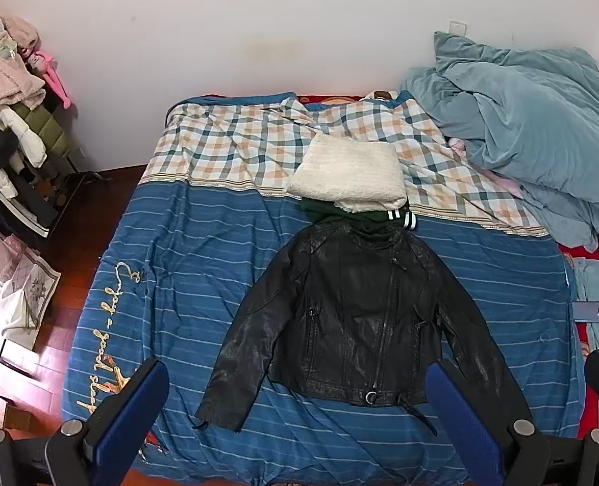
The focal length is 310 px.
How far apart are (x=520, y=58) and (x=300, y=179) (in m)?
1.098

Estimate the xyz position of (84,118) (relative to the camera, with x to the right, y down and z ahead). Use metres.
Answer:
(-1.268, -0.772, 1.438)

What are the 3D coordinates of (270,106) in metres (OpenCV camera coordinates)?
(-0.123, -0.597, 1.273)

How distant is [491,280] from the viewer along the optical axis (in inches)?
30.91

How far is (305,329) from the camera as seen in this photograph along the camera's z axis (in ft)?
2.402

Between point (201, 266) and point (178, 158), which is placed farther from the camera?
point (178, 158)

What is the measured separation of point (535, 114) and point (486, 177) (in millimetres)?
309

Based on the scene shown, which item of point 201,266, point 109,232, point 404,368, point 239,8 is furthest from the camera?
point 109,232

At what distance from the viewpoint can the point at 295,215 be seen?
36.55 inches

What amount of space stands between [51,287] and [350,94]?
6.070ft

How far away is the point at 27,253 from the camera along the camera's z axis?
1.238m

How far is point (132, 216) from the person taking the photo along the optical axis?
3.119ft

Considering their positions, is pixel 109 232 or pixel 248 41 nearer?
pixel 248 41

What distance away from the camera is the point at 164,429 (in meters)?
0.579

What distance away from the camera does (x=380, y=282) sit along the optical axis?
796 millimetres

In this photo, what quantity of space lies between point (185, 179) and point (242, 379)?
0.704 m

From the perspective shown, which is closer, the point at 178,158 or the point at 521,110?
the point at 521,110

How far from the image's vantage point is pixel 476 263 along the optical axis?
2.687ft

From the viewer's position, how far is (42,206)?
118.1cm

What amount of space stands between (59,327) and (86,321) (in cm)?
81.5

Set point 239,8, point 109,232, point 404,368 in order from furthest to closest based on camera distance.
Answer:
point 109,232 → point 239,8 → point 404,368

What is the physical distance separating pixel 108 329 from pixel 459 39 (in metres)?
1.679

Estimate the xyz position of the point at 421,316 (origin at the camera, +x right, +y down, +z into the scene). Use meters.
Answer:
(0.310, 0.181, 0.735)
